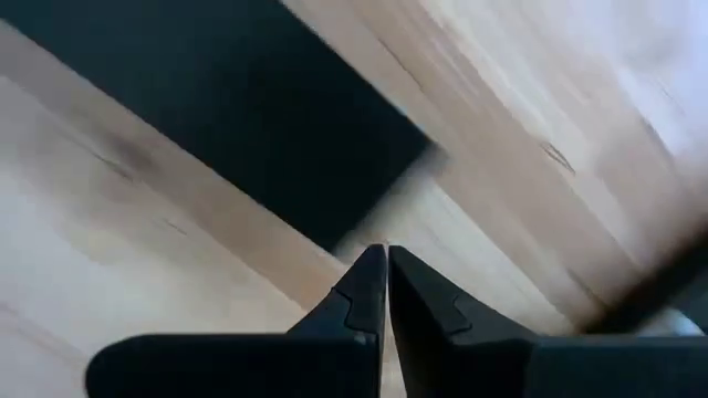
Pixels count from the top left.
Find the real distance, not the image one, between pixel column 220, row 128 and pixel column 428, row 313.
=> 0.12 metres or so.
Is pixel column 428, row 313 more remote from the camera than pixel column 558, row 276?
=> no
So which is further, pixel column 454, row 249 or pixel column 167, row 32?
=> The more distant is pixel column 454, row 249.
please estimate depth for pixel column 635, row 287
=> 0.18 metres or so.
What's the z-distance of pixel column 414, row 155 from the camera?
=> It's 0.15 metres away.
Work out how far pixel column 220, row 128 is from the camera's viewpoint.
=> 0.14 metres from the camera.
